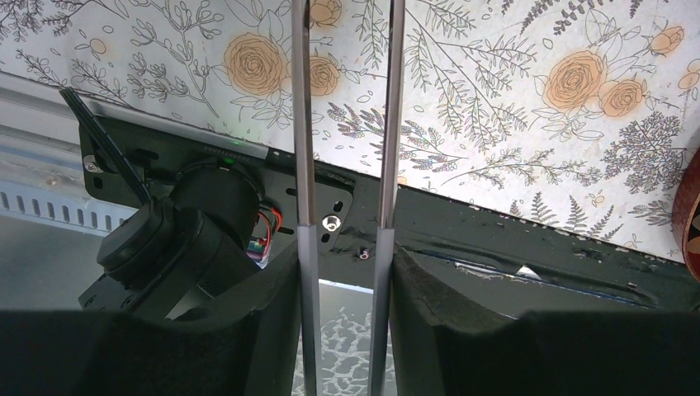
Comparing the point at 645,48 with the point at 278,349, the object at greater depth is the point at 645,48.
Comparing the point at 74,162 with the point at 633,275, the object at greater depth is the point at 633,275.
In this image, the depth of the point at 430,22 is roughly 8.5in.
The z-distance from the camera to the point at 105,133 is 9.6in.
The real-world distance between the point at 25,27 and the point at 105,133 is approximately 2.8in.
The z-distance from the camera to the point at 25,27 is 8.3in.
